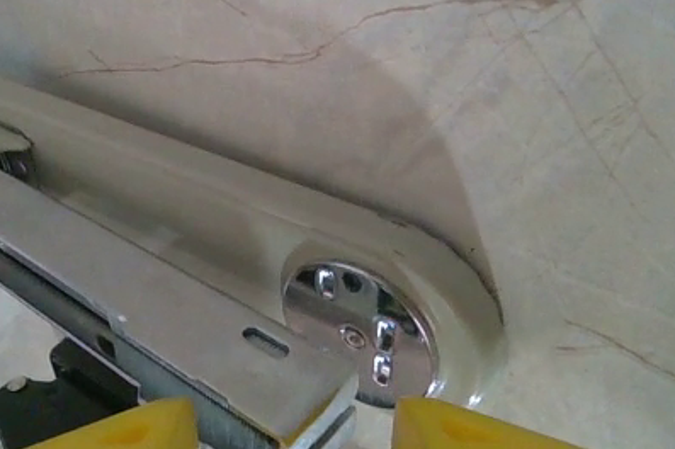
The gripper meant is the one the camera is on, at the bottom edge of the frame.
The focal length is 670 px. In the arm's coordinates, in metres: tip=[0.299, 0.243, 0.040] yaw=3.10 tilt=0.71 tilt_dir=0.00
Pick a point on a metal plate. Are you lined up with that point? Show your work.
Metal plate: pixel (340, 306)
Spot straight below the gripper: (292, 434)
Error right in the picture ≈ -0.006 m, ignoring height (the point only appears right of the landing spot because of the viewpoint)
Error up in the picture ≈ 0.008 m
Picture right, in the arm's axes = (cos(yaw), sin(yaw)) = (cos(3.10), sin(3.10)) = (-0.999, 0.042)
Picture up, in the arm's axes = (-sin(yaw), cos(yaw)) = (-0.042, -0.999)
Move = error right * picture right + error up * picture up = -0.006 * (-0.999, 0.042) + 0.008 * (-0.042, -0.999) = (0.006, -0.008) m
Goal = tip + move = (0.299, 0.243) + (0.006, -0.008) = (0.305, 0.235) m
Distance to move = sqrt(0.006^2 + (-0.008)^2) = 0.010 m
Lined up (within 0.02 m)? 0.010 < 0.02, so yes
